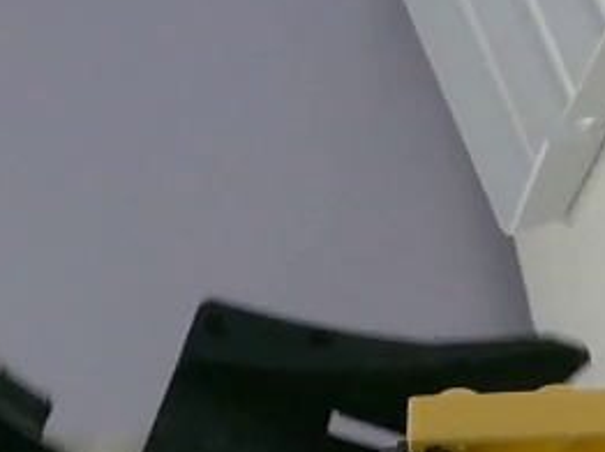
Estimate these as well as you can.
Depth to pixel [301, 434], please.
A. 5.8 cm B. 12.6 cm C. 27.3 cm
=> C. 27.3 cm
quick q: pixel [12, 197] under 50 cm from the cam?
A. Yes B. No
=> B. No
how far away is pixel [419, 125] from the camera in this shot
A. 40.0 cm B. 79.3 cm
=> B. 79.3 cm
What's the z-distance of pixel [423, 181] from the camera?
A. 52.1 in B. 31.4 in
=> B. 31.4 in
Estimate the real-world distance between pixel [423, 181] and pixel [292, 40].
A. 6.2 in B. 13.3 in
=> A. 6.2 in
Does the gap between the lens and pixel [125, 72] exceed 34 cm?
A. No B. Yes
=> B. Yes
